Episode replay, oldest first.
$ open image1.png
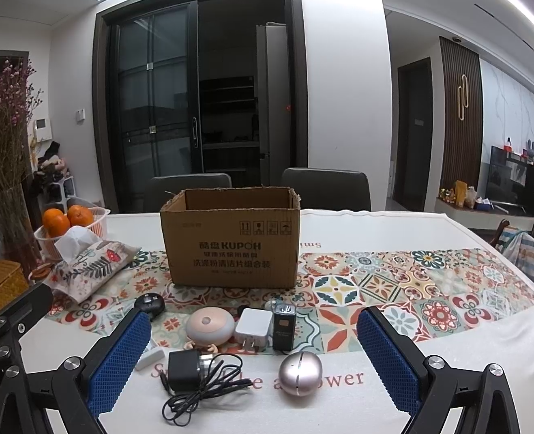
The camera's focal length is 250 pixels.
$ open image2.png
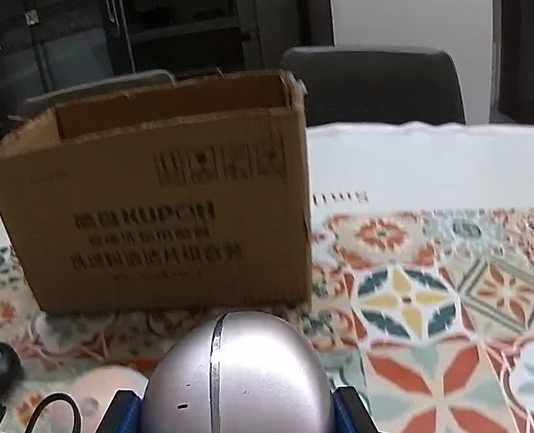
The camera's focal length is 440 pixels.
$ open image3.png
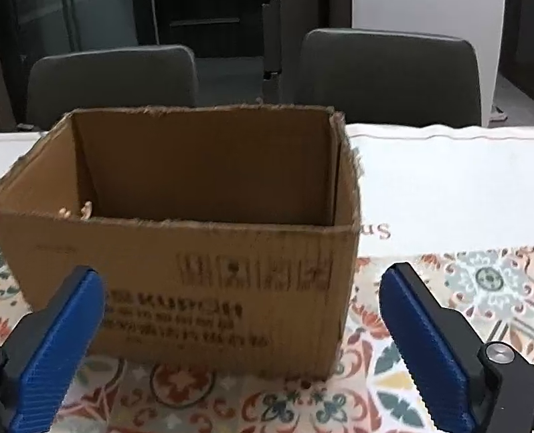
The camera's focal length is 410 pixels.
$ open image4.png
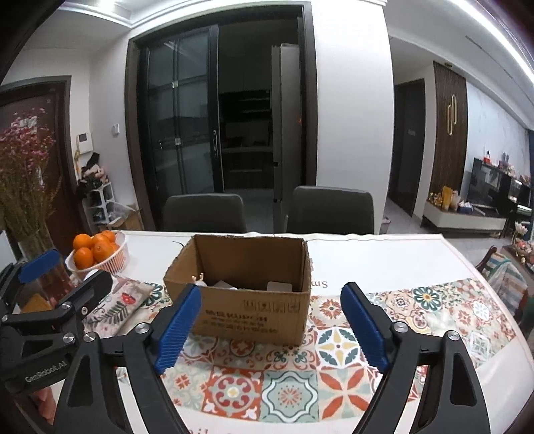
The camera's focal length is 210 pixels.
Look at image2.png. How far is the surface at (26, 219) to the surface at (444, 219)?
15.2 inches
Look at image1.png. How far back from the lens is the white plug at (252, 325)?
12.6 inches
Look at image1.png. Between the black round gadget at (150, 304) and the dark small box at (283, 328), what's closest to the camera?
the dark small box
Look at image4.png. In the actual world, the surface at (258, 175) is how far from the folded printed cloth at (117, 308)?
126.6 inches
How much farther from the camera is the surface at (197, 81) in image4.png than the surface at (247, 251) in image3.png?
39.6 inches
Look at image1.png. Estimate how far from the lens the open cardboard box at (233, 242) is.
15.9 inches
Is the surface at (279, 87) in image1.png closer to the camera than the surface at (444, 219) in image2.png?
no
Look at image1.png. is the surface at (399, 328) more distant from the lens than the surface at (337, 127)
no
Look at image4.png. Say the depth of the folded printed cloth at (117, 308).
13.3 inches
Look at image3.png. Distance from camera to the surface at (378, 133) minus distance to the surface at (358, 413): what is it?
13.3 inches
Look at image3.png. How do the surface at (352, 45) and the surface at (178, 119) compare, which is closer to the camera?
the surface at (178, 119)
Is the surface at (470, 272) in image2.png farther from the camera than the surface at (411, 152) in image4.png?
no
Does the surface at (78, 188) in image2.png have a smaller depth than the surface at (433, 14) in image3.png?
yes
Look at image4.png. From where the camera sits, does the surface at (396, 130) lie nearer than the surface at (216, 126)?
no
